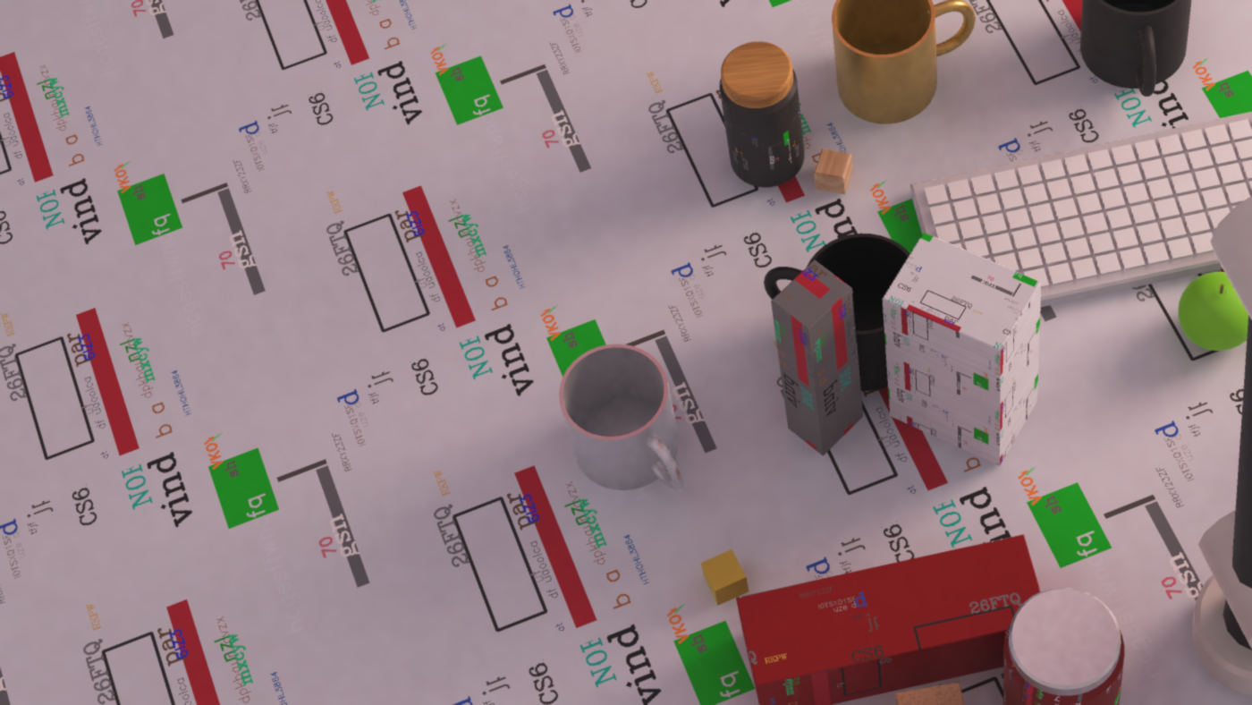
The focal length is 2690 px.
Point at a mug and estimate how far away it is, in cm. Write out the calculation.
Location: (621, 419)
Edge pixels: (603, 345), (634, 489)
Size in the image = √((634 - 603)² + (489 - 345)²) = 147 px
Real size ≈ 11.2 cm
Distance from the camera = focal length × real size / size in the image = 2690 × 11.2 / 147 = 205.0 cm
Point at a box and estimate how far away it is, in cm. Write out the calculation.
Location: (886, 624)
Edge pixels: (749, 658), (1031, 596)
Size in the image = √((1031 - 749)² + (658 - 596)²) = 289 px
Real size ≈ 20.5 cm
Distance from the camera = focal length × real size / size in the image = 2690 × 20.5 / 289 = 190.8 cm
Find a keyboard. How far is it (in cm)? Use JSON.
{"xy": [1099, 208], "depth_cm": 211.9}
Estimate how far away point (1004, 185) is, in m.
2.14
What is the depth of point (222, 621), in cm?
204.7
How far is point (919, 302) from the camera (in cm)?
191.1
